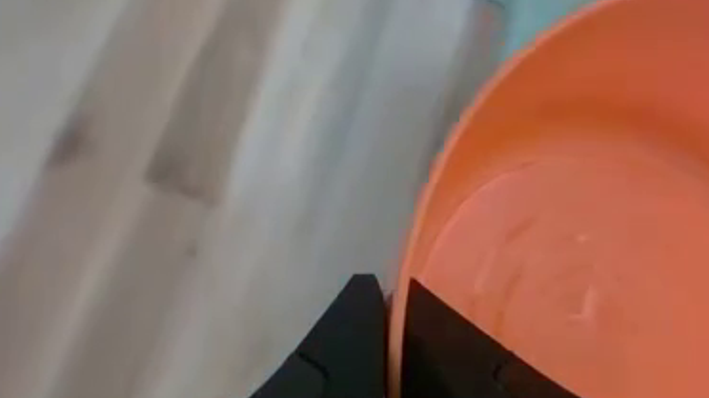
point [124, 37] distance from viewpoint (cm)	31
straight-line distance point [706, 92] to point [597, 149] (cm)	2
closer one (point [706, 92], point [328, 341])	point [328, 341]
depth of point [530, 263] (cm)	13
depth to point [679, 225] (cm)	14
point [599, 138] depth value (cm)	14
distance camera to point [597, 149] (cm)	14
point [124, 37] to point [679, 225] dist (cm)	27
